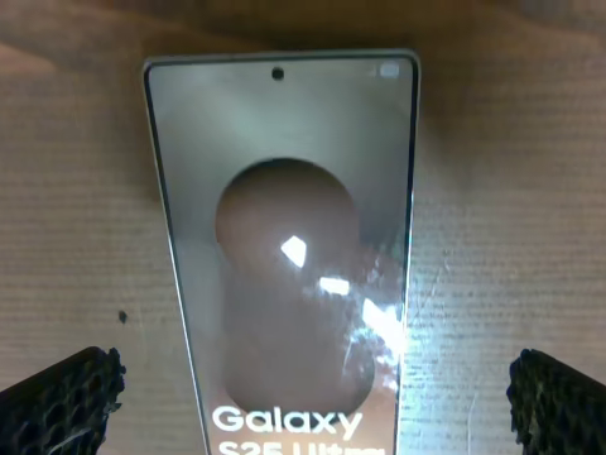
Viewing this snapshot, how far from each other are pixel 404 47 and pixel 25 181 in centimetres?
12.7

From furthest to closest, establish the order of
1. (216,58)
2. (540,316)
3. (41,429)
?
(540,316), (216,58), (41,429)

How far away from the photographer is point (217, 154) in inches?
4.73

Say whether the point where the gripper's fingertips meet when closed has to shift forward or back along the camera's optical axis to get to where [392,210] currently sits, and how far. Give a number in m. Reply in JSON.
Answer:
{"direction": "forward", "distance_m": 0.028}

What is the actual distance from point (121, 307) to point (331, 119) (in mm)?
102

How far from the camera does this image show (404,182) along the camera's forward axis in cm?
11.9

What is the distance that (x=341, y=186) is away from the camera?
0.397 feet

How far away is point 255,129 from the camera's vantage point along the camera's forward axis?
0.382 feet

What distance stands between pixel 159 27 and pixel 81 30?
2.3cm

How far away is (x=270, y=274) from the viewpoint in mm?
134

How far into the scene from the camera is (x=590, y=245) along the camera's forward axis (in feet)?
0.443

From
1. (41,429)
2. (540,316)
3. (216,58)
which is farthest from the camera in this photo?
(540,316)

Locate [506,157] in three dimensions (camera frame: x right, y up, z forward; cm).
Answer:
(6.4, 2.2, 12.6)

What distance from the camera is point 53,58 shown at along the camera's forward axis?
0.122m

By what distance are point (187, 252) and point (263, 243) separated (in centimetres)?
2.5

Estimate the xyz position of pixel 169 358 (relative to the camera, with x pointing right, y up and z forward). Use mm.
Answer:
(-51, -50, 159)

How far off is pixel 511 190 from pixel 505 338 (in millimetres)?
57

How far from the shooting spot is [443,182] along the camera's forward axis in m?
0.130

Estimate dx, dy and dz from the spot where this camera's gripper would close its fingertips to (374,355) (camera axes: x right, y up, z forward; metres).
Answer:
(0.023, -0.011, 0.048)

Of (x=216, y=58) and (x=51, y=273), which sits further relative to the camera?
(x=51, y=273)

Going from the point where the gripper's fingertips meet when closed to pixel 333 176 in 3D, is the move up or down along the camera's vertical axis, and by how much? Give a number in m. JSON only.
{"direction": "up", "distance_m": 0.049}

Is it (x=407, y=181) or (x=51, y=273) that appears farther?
(x=51, y=273)

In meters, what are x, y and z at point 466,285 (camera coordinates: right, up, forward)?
(0.058, -0.020, 0.143)

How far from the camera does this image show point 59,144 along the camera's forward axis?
0.430ft

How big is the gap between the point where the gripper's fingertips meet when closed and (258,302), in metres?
0.047

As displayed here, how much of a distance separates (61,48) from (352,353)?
0.434 feet

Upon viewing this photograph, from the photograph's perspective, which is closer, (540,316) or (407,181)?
(407,181)
